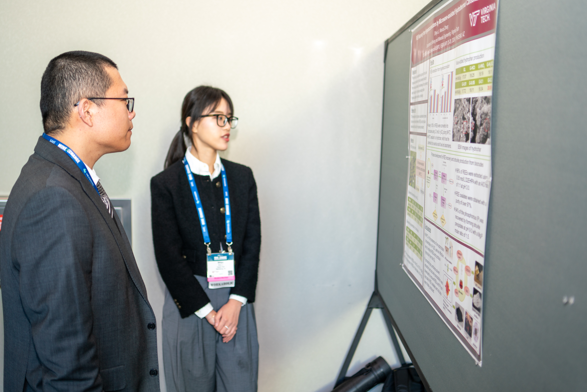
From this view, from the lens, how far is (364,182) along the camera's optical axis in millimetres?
2415

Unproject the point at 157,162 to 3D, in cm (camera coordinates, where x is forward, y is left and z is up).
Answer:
(234, 75, 18)

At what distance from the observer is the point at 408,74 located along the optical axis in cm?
179

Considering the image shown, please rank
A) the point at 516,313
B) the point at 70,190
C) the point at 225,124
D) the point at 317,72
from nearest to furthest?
1. the point at 516,313
2. the point at 70,190
3. the point at 225,124
4. the point at 317,72

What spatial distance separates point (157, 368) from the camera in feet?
4.60

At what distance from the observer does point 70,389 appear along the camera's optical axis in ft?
3.49

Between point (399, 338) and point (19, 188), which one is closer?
point (19, 188)

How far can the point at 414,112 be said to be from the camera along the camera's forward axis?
65.0 inches

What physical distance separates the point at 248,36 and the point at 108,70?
44.0 inches

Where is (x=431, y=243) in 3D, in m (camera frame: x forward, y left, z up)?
(1.41, -0.45, -0.15)

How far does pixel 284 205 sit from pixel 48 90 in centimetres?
140

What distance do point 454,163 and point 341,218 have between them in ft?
4.11

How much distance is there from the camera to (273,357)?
8.28ft

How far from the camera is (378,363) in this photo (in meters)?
2.37

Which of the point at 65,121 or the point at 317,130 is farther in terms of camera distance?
the point at 317,130

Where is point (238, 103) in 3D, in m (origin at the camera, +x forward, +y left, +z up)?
(2.32, 0.30, 0.50)

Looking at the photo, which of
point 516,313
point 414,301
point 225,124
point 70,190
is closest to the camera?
point 516,313

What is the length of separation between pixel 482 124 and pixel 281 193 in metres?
1.46

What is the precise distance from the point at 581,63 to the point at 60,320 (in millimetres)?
1228

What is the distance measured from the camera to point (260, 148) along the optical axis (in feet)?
7.77

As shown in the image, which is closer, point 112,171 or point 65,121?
point 65,121

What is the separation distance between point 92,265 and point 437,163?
1.06 meters

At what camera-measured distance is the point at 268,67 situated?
2302 mm
